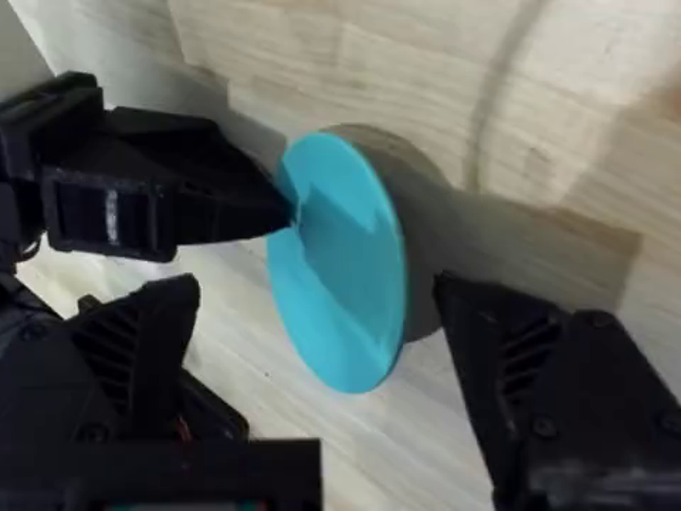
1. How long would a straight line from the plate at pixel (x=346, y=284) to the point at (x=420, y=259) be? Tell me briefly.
3.6cm or so.
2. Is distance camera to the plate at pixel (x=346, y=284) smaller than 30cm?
yes
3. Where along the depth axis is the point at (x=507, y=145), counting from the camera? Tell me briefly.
The point at (x=507, y=145) sits about 19.1cm away.
